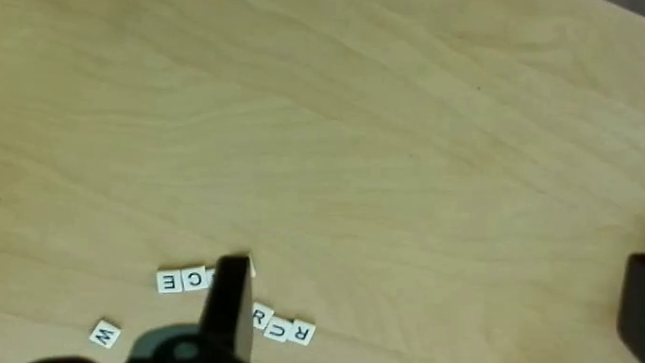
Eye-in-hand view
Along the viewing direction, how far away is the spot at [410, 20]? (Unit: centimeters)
The depth of the spot at [410, 20] is 48.6 cm.

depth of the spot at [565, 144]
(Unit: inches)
From where the picture was taken, the spot at [565, 144] is about 20.6 in away.

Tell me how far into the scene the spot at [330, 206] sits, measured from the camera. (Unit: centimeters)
The distance between the lens and the spot at [330, 206] is 53.2 cm.

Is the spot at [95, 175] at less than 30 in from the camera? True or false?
true

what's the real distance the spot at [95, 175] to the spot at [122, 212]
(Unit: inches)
The actual distance between the spot at [95, 175] and the spot at [122, 212] is close to 1.3 in.

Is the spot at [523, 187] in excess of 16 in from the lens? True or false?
true

